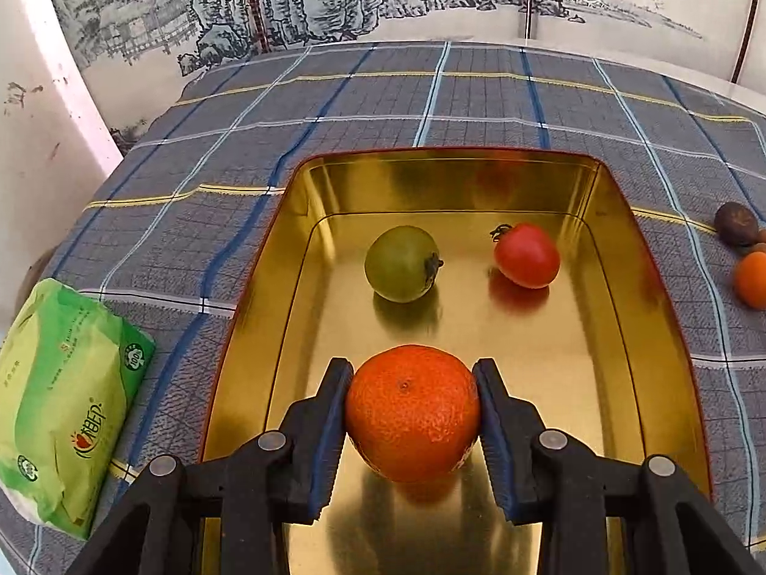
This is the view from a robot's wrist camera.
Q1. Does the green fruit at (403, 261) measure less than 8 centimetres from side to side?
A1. Yes

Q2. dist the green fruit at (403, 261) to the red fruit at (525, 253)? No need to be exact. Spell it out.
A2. Six centimetres

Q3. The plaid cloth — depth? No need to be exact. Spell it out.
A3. Twenty-four centimetres

